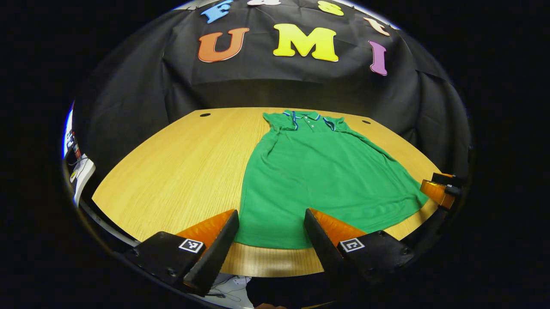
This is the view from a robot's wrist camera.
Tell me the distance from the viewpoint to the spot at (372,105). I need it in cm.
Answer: 59.7 centimetres
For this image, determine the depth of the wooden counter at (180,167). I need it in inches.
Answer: 9.6 inches
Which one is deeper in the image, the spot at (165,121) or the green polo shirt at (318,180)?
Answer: the spot at (165,121)
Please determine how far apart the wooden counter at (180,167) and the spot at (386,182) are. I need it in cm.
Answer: 43.3 centimetres
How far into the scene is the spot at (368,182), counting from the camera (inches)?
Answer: 8.5 inches
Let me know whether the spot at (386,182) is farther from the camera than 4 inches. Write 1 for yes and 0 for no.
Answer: 1
